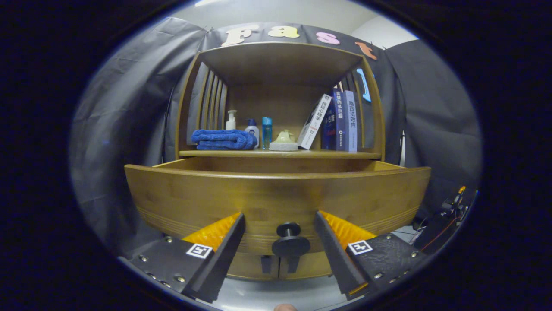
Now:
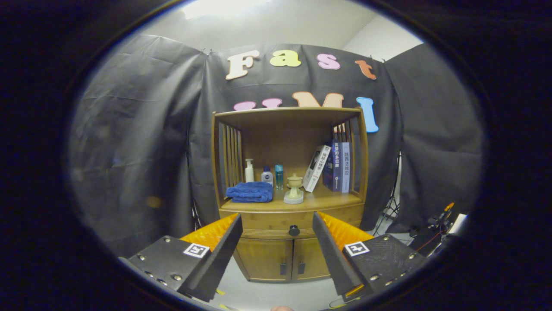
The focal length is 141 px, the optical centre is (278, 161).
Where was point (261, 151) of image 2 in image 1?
[248, 107]
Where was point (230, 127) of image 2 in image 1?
[215, 75]
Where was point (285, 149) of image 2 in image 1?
[276, 105]
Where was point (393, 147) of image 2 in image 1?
[397, 124]
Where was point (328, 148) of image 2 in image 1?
[329, 98]
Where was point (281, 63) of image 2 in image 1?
[279, 35]
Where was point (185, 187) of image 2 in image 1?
[158, 150]
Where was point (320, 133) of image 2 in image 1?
[318, 92]
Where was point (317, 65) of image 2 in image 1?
[316, 39]
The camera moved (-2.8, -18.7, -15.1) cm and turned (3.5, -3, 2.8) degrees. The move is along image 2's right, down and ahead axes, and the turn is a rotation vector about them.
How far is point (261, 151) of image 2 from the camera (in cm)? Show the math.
Same point in image 1: (248, 107)
Lens distortion: too large to triangulate
Depth ≈ 80.2 cm
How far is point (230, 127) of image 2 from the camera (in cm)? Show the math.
Same point in image 1: (215, 75)
Lens distortion: too large to triangulate
Depth ≈ 62.1 cm
